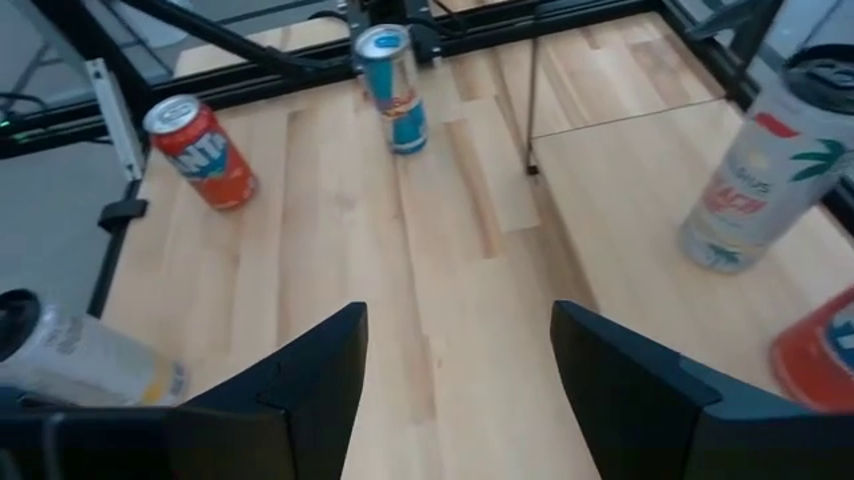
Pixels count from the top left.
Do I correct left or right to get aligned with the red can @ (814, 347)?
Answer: right
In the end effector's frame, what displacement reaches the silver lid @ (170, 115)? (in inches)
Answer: left: 10.4 inches, up: 1.0 inches, forward: 13.5 inches
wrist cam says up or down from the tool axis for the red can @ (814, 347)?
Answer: down
